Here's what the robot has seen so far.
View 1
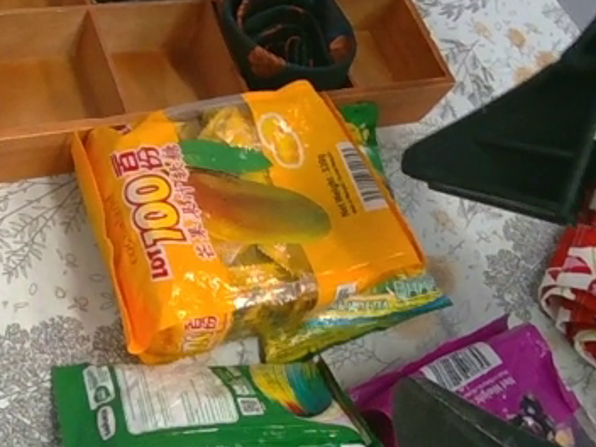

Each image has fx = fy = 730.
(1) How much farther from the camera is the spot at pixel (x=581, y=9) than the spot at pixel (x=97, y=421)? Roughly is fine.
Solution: 44 cm.
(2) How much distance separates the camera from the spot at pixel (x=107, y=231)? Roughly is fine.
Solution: 39 cm.
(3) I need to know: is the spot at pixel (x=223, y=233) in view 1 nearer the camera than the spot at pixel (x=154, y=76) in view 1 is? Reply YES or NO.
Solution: YES.
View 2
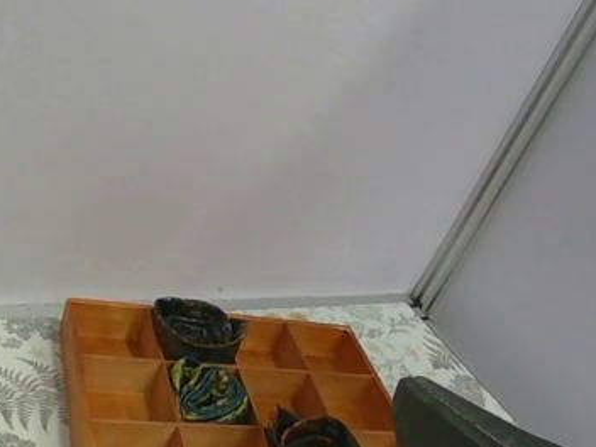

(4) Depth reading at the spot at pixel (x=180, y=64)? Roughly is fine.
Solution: 72 cm.
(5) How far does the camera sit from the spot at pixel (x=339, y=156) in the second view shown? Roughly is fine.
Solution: 90 cm.
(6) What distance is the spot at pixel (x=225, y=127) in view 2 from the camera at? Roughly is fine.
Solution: 79 cm.
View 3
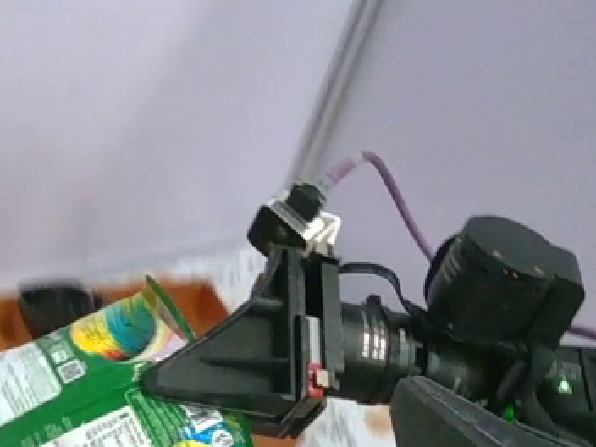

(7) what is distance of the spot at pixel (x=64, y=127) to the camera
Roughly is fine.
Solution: 82 cm.
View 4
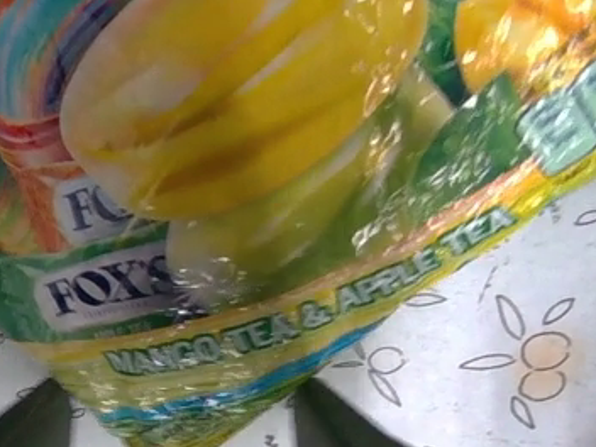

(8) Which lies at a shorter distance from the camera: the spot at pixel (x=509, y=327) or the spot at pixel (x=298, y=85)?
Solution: The spot at pixel (x=298, y=85).
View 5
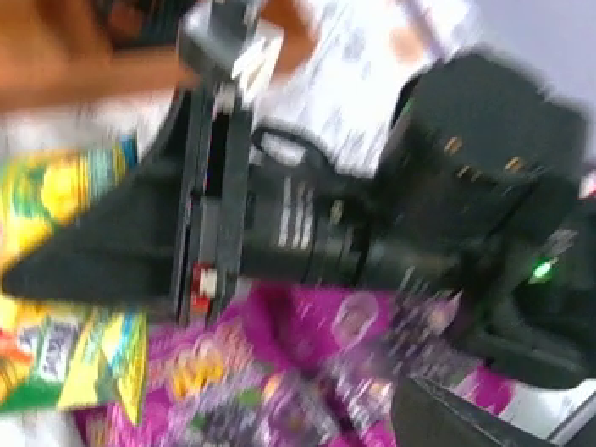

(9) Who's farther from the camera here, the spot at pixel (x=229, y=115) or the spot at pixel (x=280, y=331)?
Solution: The spot at pixel (x=280, y=331).
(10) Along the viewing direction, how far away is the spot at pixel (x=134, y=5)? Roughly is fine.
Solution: 50 cm.
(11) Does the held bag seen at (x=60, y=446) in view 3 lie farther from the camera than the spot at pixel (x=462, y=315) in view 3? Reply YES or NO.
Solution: NO.
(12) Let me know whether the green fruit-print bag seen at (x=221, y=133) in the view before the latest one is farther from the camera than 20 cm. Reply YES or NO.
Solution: NO.
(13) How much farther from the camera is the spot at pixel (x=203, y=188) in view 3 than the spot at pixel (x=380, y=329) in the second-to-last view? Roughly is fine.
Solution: 90 cm.
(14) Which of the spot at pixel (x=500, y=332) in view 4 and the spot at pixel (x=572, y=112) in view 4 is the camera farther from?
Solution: The spot at pixel (x=500, y=332) in view 4.
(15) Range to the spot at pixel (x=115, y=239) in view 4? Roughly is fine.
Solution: 11 cm.
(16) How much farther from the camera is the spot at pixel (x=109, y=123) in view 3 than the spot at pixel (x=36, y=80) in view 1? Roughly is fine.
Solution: 40 cm.
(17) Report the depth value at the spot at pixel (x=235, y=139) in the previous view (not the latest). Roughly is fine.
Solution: 10 cm.
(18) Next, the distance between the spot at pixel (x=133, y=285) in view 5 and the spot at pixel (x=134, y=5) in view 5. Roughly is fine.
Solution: 26 cm.
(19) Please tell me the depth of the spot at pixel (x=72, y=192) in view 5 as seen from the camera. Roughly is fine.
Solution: 32 cm.
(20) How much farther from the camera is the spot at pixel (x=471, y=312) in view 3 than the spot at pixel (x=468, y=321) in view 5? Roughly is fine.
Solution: 7 cm.
